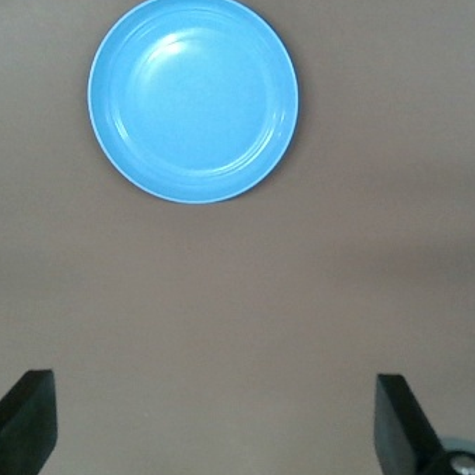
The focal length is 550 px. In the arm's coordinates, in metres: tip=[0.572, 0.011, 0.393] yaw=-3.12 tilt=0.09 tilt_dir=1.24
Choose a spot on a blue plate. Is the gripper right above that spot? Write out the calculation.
Blue plate: pixel (191, 87)
Going straight down, the gripper lands at: (252, 174)
Error right in the image ≈ -0.057 m
Error up in the image ≈ 0.084 m
Image right, in the arm's axes = (cos(yaw), sin(yaw)) = (cos(-3.12), sin(-3.12)) = (-1.000, -0.022)
Image up, in the arm's axes = (-sin(yaw), cos(yaw)) = (0.022, -1.000)
Move = error right * image right + error up * image up = -0.057 * (-1.000, -0.022) + 0.084 * (0.022, -1.000) = (0.059, -0.083) m
Target = tip + move = (0.572, 0.011) + (0.059, -0.083) = (0.631, -0.072) m
Length of the move = sqrt(0.059^2 + (-0.083)^2) = 0.102 m
Lined up (within 0.02 m)? 0.102 >= 0.02, so no
